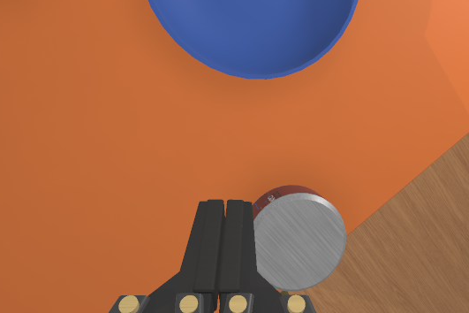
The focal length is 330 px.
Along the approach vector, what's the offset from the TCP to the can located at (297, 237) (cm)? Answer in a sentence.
The remaining forward travel before the fingers are even with the can located at (297, 237) is 7.9 cm.
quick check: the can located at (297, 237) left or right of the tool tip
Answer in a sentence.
To center on the can located at (297, 237), the arm must translate right.
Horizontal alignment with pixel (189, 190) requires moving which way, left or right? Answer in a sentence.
Relative to the gripper, pixel (189, 190) is on the left.
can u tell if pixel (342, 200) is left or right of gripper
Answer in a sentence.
Relative to the end effector, pixel (342, 200) falls on the right.
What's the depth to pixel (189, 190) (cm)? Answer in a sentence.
Along the camera's viewing axis, pixel (189, 190) is 27.7 cm out.
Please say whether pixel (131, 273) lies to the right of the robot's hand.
no
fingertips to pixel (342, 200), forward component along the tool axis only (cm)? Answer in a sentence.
The axial distance from the jaws to pixel (342, 200) is 12.5 cm.
